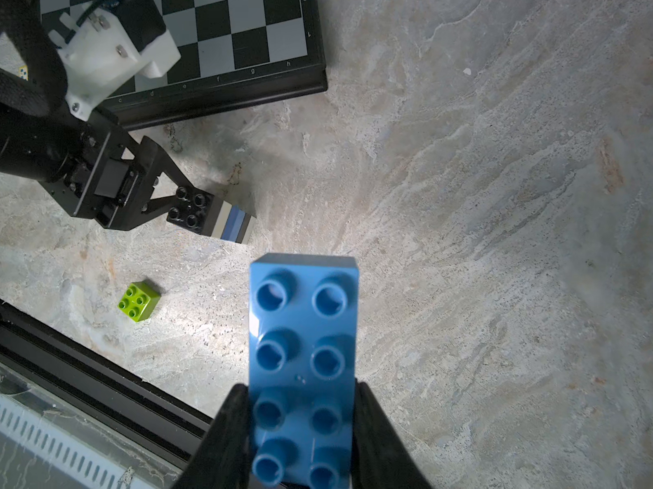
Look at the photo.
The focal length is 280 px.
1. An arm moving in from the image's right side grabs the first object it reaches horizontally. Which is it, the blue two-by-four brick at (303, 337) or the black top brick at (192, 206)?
the blue two-by-four brick
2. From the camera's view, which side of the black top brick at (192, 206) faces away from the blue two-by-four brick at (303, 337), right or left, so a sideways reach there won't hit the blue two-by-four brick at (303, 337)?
left
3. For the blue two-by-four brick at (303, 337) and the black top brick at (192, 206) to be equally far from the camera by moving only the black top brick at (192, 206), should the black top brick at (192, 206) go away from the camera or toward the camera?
toward the camera
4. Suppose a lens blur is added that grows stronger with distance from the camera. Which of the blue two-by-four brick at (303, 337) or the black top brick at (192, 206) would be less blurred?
the blue two-by-four brick
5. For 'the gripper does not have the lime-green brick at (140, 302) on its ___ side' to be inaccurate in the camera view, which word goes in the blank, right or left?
left
